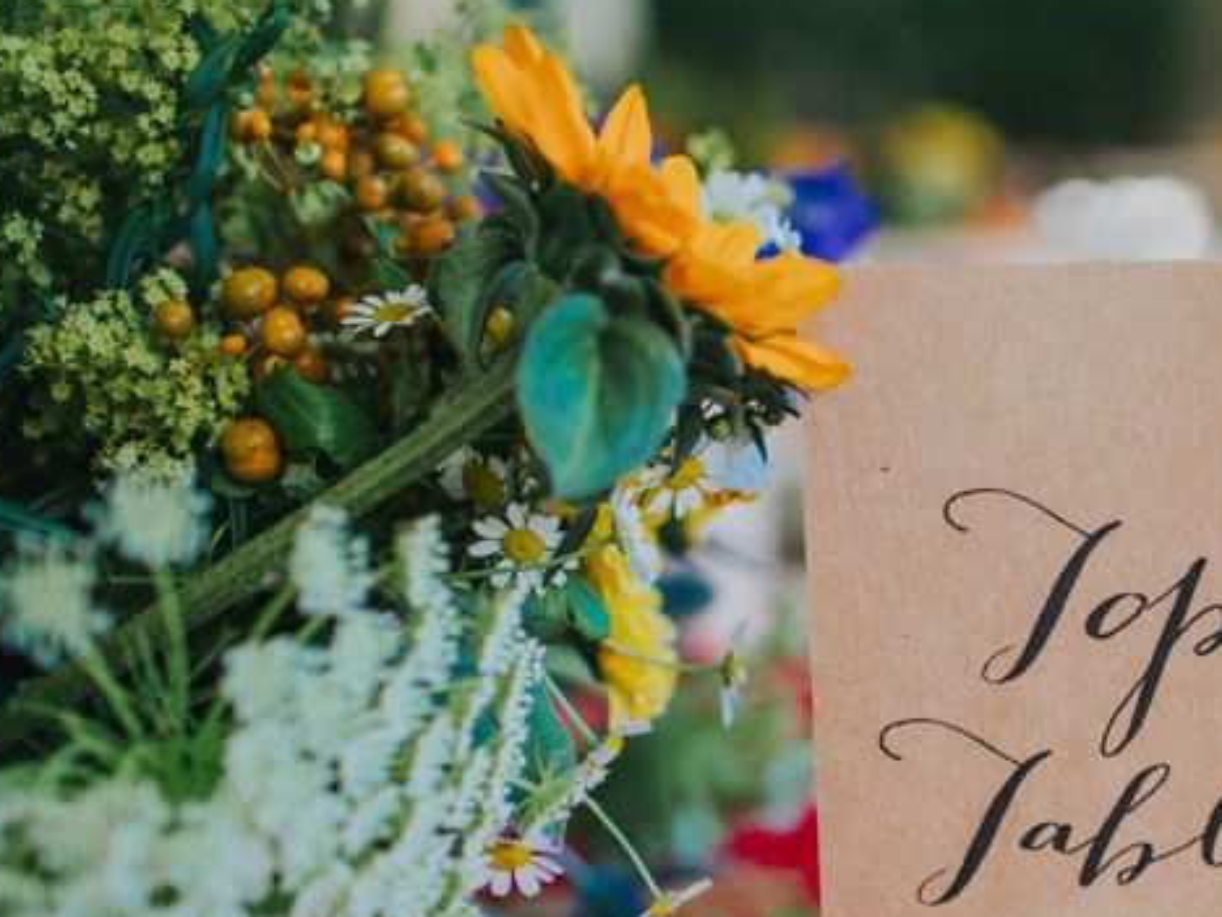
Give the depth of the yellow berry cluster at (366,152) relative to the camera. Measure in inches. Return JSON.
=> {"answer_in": 22.7}
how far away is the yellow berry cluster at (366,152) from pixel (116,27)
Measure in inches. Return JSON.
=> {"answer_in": 2.6}
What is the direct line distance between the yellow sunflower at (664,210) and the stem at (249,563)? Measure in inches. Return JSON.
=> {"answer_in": 4.2}
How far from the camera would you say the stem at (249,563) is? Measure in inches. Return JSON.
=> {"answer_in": 19.6}
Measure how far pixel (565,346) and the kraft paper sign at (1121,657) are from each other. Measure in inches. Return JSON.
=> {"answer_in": 5.4}
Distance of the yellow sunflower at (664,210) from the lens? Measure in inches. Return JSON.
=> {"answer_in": 18.2}
